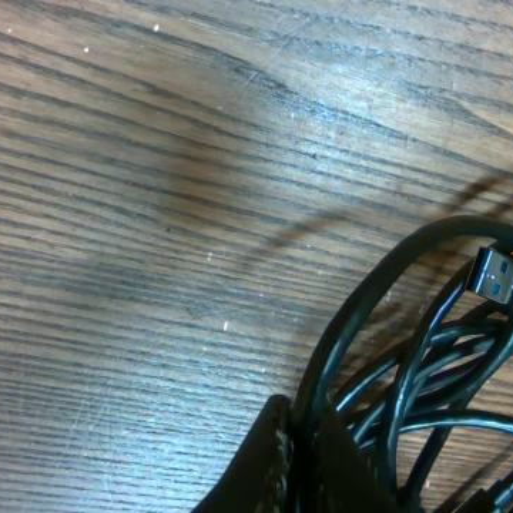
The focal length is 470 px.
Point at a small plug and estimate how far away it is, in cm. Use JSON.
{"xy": [496, 272], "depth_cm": 12.4}
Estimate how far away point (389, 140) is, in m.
0.141
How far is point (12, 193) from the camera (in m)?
0.128
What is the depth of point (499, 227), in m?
0.134
